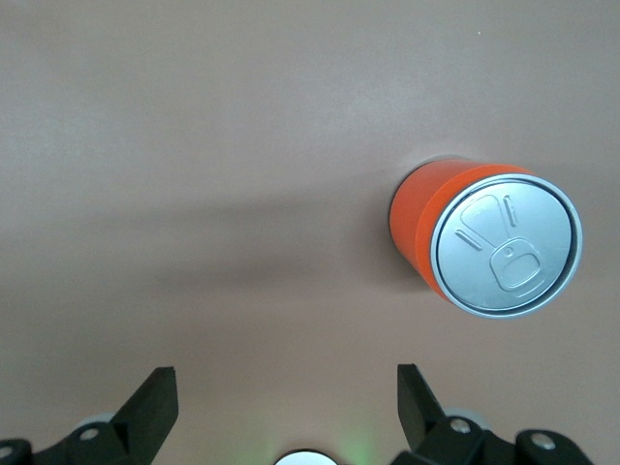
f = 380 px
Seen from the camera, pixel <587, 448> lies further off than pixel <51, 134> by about 0.10 metres.
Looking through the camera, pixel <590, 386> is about 0.66 metres away.
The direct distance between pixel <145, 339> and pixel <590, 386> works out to 0.80 metres.
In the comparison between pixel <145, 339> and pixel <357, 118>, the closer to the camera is pixel <357, 118>.
